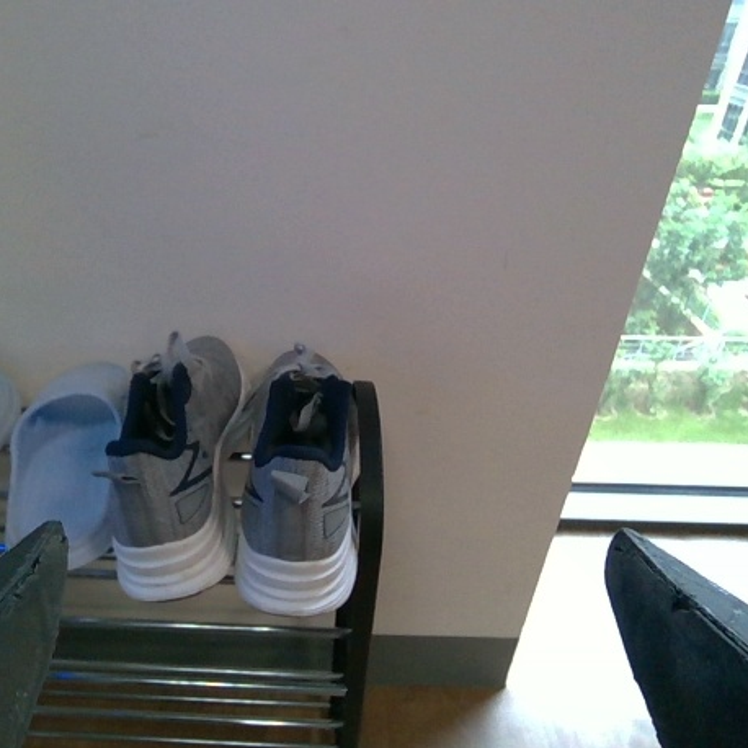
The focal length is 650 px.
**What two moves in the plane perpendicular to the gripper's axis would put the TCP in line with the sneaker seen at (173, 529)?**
84 millimeters left, 228 millimeters down

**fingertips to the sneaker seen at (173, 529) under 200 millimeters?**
no

